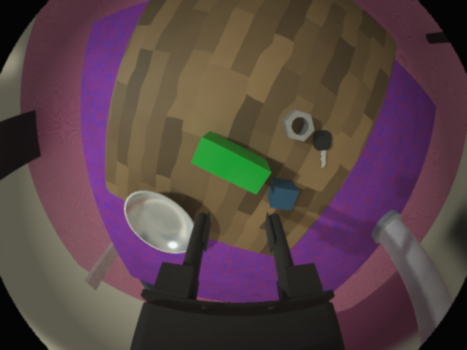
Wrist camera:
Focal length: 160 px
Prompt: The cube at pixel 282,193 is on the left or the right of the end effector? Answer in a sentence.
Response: In the photo, the cube at pixel 282,193 is found to the right of the gripper.

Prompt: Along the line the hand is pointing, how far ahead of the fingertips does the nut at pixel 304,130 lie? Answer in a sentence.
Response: The along-axis distance from the fingertips to the nut at pixel 304,130 works out to 6.6 centimetres.

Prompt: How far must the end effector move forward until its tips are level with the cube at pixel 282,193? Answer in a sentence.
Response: Looking down the gripper's axis, the fingertips are behind the cube at pixel 282,193 by 4.3 centimetres.

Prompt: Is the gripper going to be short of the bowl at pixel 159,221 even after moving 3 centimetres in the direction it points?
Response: Yes

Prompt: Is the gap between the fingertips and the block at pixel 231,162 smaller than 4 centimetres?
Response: No

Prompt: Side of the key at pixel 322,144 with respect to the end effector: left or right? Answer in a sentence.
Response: Horizontally, the key at pixel 322,144 is offset from the gripper to the right.

